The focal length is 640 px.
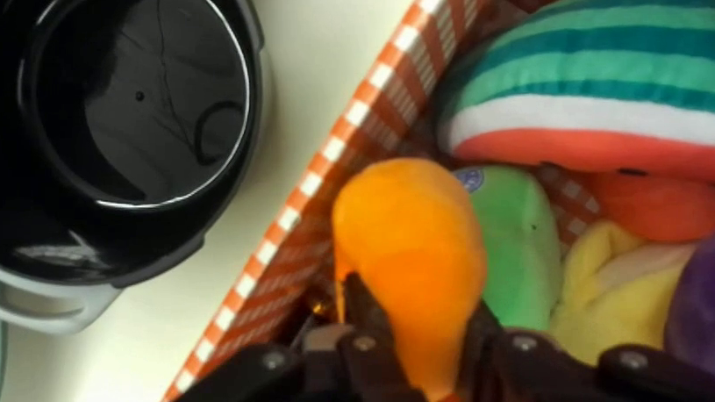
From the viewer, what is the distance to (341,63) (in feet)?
0.853

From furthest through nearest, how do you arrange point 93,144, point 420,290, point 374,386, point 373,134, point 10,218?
1. point 93,144
2. point 10,218
3. point 373,134
4. point 420,290
5. point 374,386

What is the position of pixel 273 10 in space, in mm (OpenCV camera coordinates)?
(-34, -75, 256)

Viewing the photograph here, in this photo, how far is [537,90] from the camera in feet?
0.622

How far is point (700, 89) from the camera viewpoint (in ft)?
0.554

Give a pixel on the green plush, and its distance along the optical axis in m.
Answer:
(516, 246), 0.212 m

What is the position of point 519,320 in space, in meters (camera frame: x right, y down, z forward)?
(0.051, 0.038, 0.210)

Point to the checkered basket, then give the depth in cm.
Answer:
(331, 142), 16.5 cm

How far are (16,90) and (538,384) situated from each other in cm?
22.0

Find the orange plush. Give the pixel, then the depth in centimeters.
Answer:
(411, 223), 15.2 centimeters

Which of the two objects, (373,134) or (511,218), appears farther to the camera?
(511,218)

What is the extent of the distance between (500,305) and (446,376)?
6.4 centimetres

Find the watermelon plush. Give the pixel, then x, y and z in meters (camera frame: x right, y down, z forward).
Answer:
[651, 73], at (0.073, -0.032, 0.173)

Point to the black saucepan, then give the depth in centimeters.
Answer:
(73,105), 24.9 centimeters

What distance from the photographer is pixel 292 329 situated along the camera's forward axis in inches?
9.45

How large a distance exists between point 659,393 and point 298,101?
7.07 inches

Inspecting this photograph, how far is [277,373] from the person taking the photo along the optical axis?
0.113 m

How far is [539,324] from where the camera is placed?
0.218 metres

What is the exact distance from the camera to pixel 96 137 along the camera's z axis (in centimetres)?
25.1

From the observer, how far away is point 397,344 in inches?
5.67

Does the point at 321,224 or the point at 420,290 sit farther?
the point at 321,224

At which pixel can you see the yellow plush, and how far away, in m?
[609,312], 0.225 m

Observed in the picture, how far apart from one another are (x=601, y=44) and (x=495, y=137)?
0.040 m
